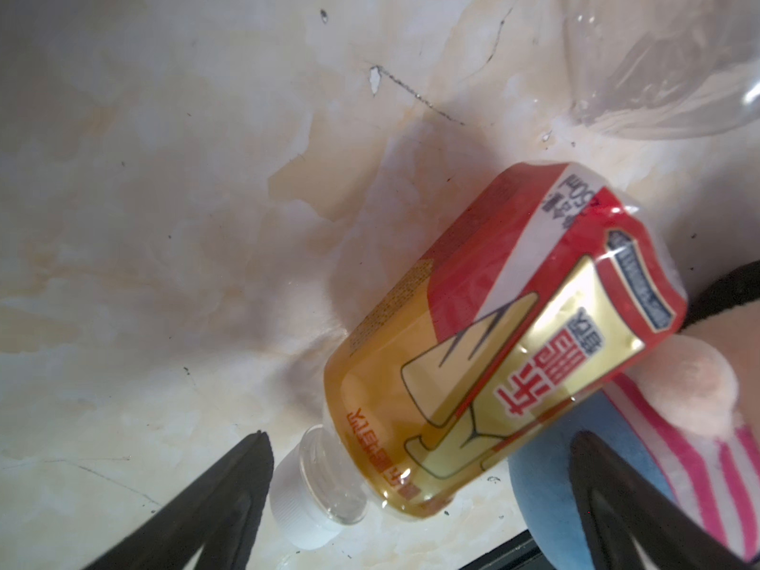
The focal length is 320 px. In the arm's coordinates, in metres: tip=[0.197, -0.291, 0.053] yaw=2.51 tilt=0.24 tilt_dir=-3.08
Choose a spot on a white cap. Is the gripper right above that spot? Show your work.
White cap: pixel (302, 498)
Going straight down, the gripper lands at: (414, 456)
Offset right in the image ≈ -0.034 m
Offset up in the image ≈ -0.015 m
Image right, in the arm's axes = (cos(yaw), sin(yaw)) = (cos(2.51), sin(2.51)) = (-0.807, 0.590)
Image up, in the arm's axes = (-sin(yaw), cos(yaw)) = (-0.590, -0.807)
Move = offset right · image right + offset up · image up = -0.034 · (-0.807, 0.590) + (-0.015) · (-0.590, -0.807) = (0.036, -0.008) m
New position = tip + move = (0.197, -0.291) + (0.036, -0.008) = (0.233, -0.299) m
Distance to move = √(0.036² + (-0.008)²) = 0.037 m
Lined up (within 0.02 m)? 0.037 ≥ 0.02, so no
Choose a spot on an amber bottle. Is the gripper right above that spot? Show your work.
Amber bottle: pixel (499, 346)
Going straight down, the gripper lands at: (414, 456)
Offset right in the image ≈ 0.019 m
Offset up in the image ≈ 0.038 m
Image right, in the arm's axes = (cos(yaw), sin(yaw)) = (cos(2.51), sin(2.51)) = (-0.807, 0.590)
Image up, in the arm's axes = (-sin(yaw), cos(yaw)) = (-0.590, -0.807)
Move = offset right · image right + offset up · image up = 0.019 · (-0.807, 0.590) + 0.038 · (-0.590, -0.807) = (-0.038, -0.019) m
New position = tip + move = (0.197, -0.291) + (-0.038, -0.019) = (0.159, -0.310) m
Distance to move = √((-0.038)² + (-0.019)²) = 0.042 m
Lined up (within 0.02 m)? 0.042 ≥ 0.02, so no
